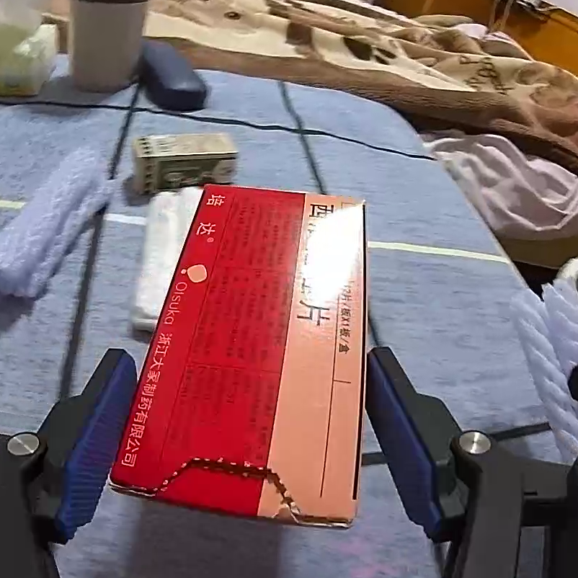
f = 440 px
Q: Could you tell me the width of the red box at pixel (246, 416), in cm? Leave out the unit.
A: 5.6
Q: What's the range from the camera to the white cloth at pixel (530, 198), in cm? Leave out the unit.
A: 67.6
